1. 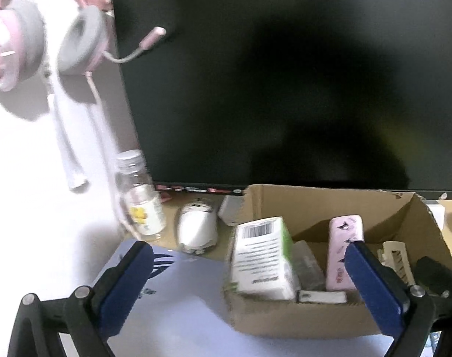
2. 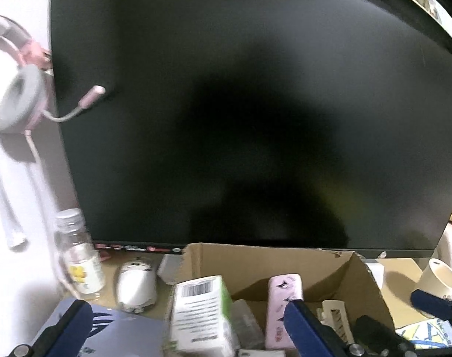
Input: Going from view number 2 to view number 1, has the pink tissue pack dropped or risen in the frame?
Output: risen
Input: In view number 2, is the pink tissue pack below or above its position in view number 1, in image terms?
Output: below
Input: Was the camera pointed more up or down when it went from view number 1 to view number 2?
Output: up
